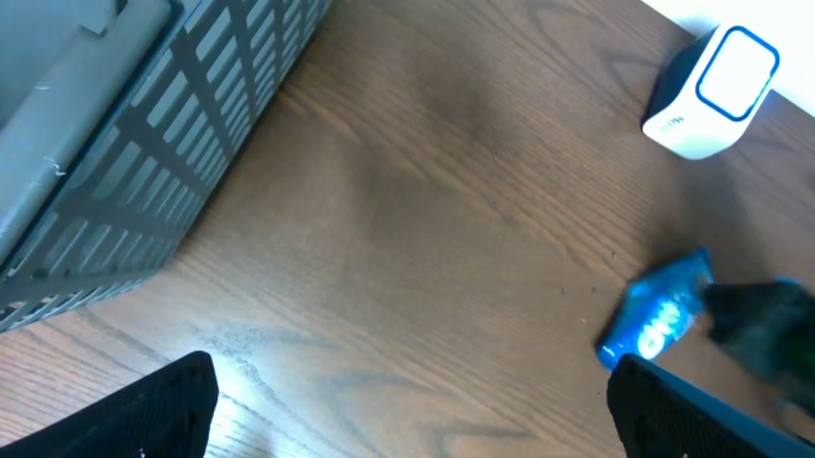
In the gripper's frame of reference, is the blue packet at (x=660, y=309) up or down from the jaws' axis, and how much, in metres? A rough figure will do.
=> 0.19 m down
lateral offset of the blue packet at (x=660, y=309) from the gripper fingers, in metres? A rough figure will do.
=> 0.26 m to the right
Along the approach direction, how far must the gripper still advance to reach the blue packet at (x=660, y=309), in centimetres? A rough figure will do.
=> 28 cm
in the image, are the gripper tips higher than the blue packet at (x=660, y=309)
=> no
